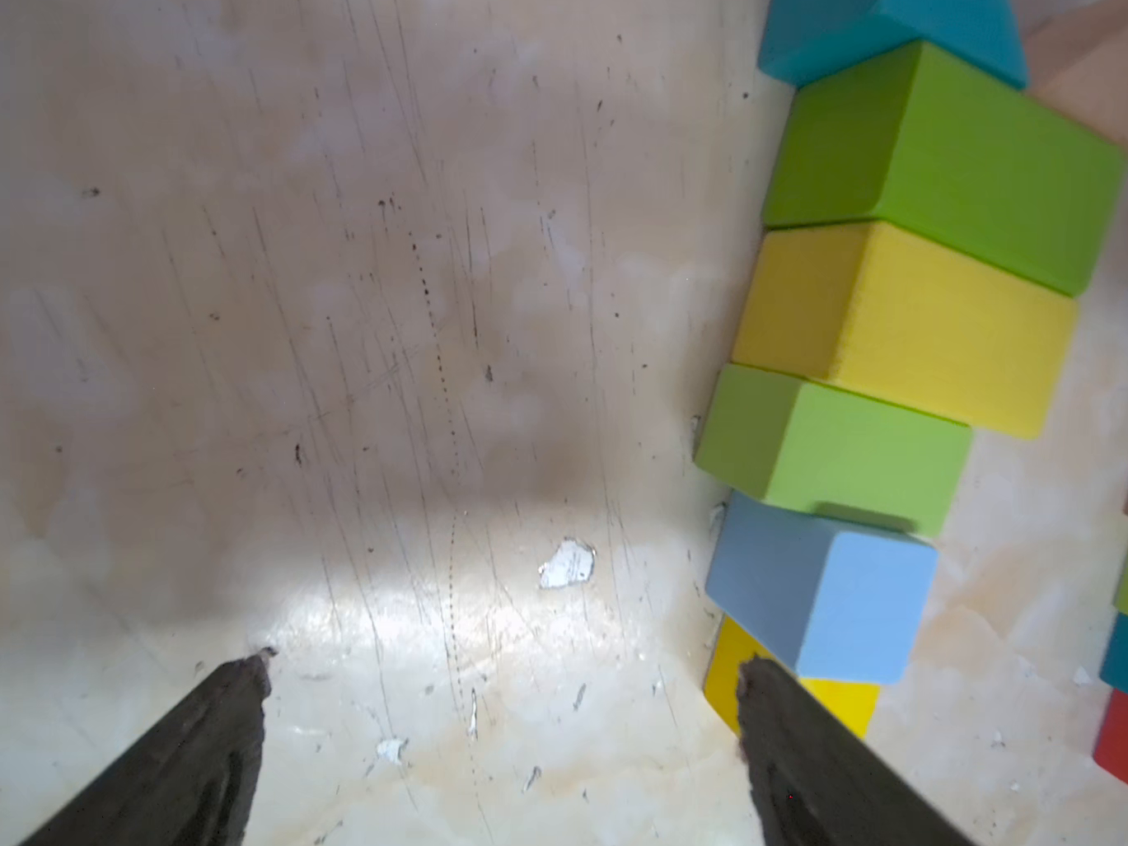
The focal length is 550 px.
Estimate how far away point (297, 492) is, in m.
0.108
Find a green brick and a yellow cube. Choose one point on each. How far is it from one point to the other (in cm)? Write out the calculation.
Green brick: pixel (915, 143), depth ≈ 9.9 cm
Yellow cube: pixel (877, 311), depth ≈ 10.3 cm
Difference in the image plane ≈ 2.8 cm
Depth difference = 10.3 - 9.9 = 0.4 cm
Straight-line distance = √(difference in the image plane² + depth difference²) = √(2.8² + 0.4²) = 2.8 cm
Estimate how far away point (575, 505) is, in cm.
12.5
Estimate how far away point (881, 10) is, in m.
0.094
